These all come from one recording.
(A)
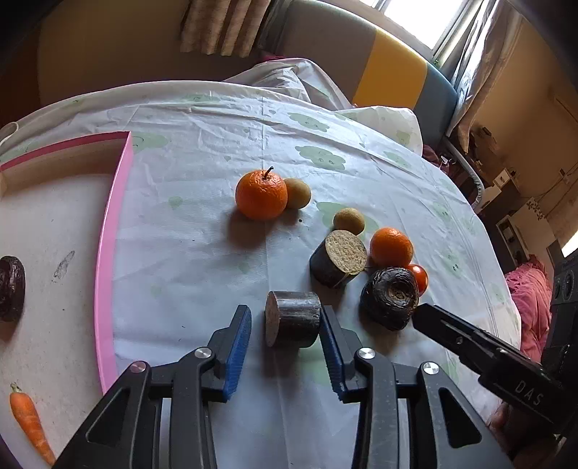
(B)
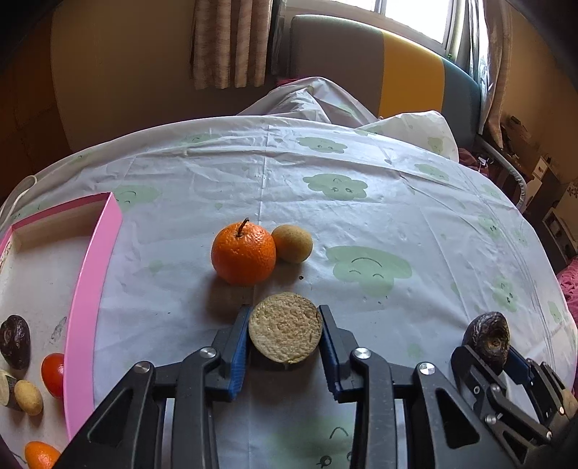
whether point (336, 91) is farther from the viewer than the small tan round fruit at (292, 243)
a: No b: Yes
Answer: b: Yes
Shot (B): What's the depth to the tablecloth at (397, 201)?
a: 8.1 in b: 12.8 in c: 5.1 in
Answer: a: 8.1 in
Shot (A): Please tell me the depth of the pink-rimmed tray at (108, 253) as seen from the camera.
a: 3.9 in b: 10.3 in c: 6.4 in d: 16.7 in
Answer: a: 3.9 in
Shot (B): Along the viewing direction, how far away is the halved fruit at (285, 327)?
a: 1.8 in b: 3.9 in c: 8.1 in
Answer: b: 3.9 in
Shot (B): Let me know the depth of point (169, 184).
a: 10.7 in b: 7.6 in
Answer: b: 7.6 in
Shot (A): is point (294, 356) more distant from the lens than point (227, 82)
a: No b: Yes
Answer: a: No
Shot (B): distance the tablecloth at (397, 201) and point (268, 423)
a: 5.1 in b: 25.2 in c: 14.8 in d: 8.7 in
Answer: d: 8.7 in
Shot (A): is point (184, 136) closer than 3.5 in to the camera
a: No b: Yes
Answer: a: No
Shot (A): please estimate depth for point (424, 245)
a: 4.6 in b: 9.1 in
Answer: b: 9.1 in
